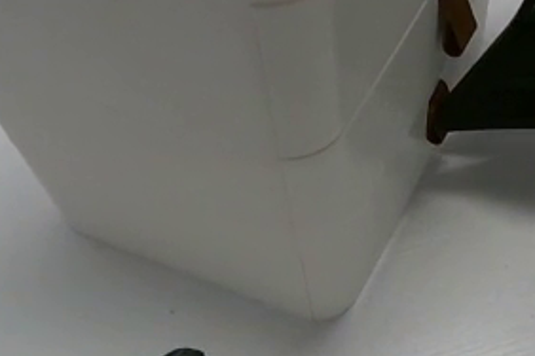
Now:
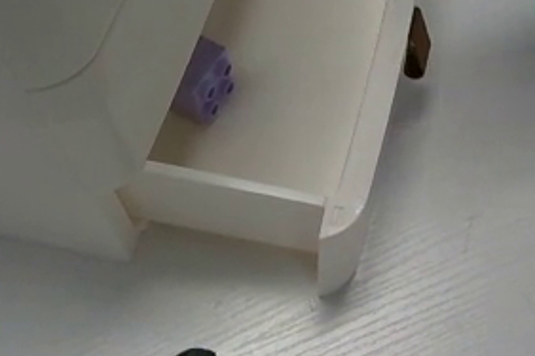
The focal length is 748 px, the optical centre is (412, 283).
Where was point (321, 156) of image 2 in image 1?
[491, 250]
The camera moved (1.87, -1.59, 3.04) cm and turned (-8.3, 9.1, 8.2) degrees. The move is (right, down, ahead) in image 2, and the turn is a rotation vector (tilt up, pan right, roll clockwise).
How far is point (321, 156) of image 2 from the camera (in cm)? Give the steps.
In image 1: (491, 250)
Lens distortion: small
Corrected for the turn = (491, 250) rotated by (8.3, -9.1, -8.2) degrees = (359, 138)
Shift in x = 359 - 321 = 38 px
Pixels from centre = 359 - 412 = -53 px
Depth = (focal length * move right - pixels from centre * move ahead) / shift = (748 * 1.87 - (-53) * 3.04) / 38 = (1398.76 - (-161.12)) / 38 = 1559.88 / 38 = 41.0 cm
